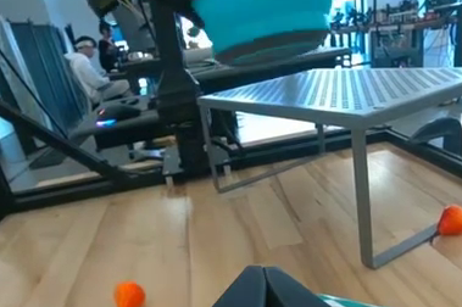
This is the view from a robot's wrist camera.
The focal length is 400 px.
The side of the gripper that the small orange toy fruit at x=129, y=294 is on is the left.
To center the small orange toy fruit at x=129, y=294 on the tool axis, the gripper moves 10.9 centimetres left and 15.3 centimetres down.
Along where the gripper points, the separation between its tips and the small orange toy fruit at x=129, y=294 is 23.5 centimetres.
